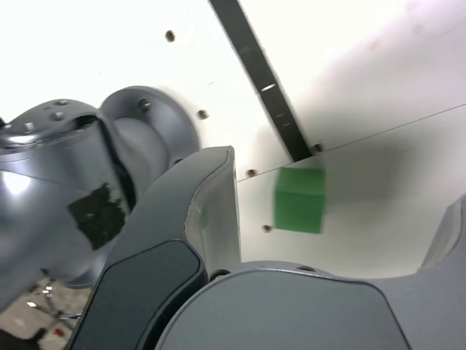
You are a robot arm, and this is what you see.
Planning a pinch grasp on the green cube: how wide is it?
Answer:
39 millimeters wide.
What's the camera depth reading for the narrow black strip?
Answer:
Looks like 205 millimeters.
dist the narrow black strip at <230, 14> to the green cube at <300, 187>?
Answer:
I get 140 millimeters.
